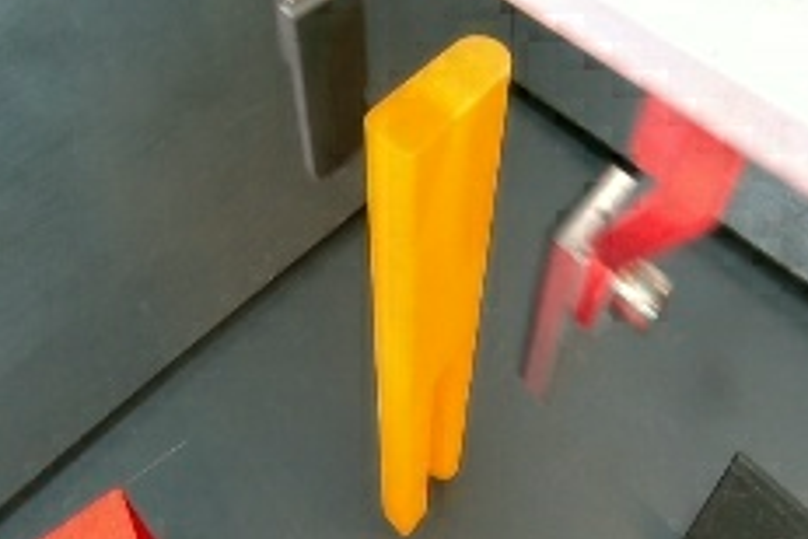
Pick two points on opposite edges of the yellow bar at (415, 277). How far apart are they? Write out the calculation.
Real span ≈ 14.4 cm
Opposite edges: (385, 513), (445, 55)
Span in the image = √((445 − 385)² + (513 − 55)²) = 462 px
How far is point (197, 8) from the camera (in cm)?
26.2
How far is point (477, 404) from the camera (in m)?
0.262
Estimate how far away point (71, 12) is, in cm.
23.6
